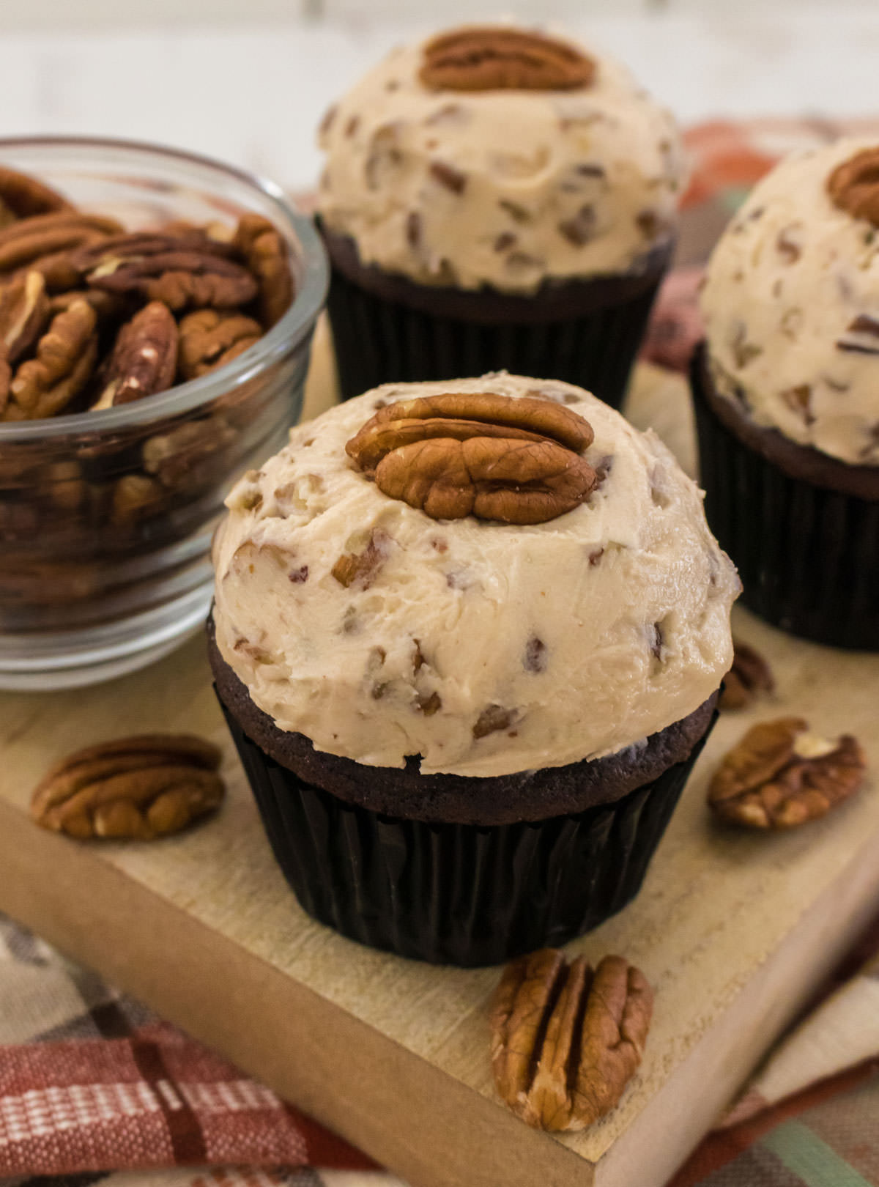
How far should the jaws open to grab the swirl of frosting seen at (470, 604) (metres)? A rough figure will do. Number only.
0.06
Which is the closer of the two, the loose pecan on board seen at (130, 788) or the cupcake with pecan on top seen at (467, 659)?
cupcake with pecan on top
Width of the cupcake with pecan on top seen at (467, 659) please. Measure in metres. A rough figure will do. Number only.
0.07
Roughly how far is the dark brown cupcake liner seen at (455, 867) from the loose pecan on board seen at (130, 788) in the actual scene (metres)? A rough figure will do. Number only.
0.06
